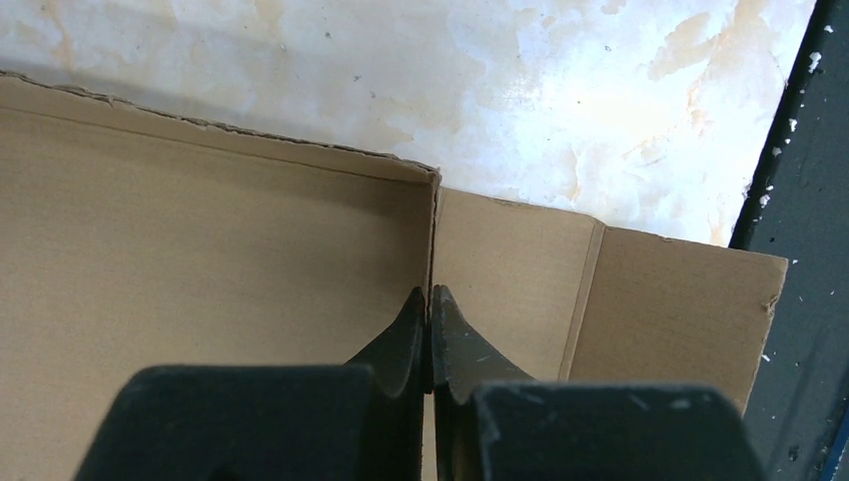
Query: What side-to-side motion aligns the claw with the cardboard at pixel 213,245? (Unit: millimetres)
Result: My estimate is 88 millimetres to the left.
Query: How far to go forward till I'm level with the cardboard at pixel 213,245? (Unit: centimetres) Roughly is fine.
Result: The cardboard at pixel 213,245: 3 centimetres.
